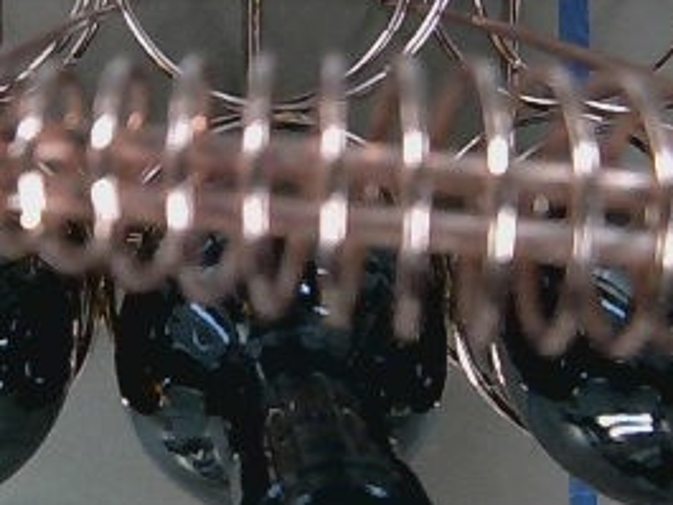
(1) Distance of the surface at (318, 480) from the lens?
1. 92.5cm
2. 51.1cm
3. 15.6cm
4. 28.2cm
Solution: 3. 15.6cm
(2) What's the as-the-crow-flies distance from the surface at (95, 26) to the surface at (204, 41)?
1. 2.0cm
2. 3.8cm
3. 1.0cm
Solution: 2. 3.8cm
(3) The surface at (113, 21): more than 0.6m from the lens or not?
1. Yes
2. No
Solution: 2. No
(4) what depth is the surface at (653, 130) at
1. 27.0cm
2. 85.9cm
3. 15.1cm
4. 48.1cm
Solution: 3. 15.1cm
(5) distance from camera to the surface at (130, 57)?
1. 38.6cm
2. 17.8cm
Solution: 1. 38.6cm
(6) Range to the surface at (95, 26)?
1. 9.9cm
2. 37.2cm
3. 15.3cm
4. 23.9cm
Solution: 2. 37.2cm
